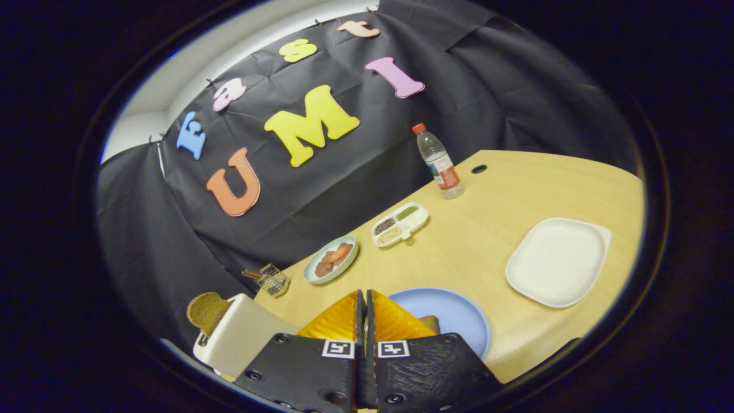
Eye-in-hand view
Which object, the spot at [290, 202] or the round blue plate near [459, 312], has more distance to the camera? The spot at [290, 202].
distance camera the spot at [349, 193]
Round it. About 30 inches.
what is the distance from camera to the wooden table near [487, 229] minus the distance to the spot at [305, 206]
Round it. About -19 inches.
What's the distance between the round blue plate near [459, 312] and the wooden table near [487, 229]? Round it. About 8 inches.
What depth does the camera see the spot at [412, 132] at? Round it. About 29 inches.
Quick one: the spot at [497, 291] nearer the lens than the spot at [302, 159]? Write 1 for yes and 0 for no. 1
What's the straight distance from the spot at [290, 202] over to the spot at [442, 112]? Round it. About 33 inches.
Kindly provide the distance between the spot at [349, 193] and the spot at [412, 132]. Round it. About 16 inches.
